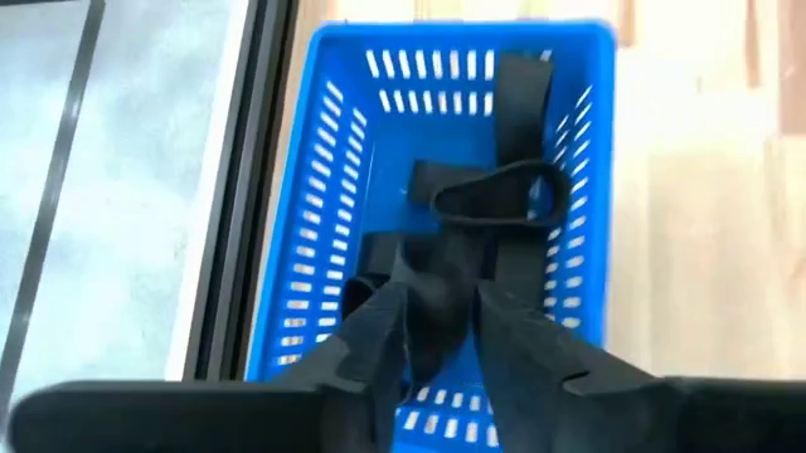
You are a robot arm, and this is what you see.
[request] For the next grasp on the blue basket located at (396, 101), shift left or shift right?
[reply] Pretty sure it's left.
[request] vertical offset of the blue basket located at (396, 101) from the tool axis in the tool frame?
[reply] Shift 4.7 cm up.
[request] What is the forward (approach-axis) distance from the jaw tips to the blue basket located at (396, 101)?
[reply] I'd say 9.5 cm.
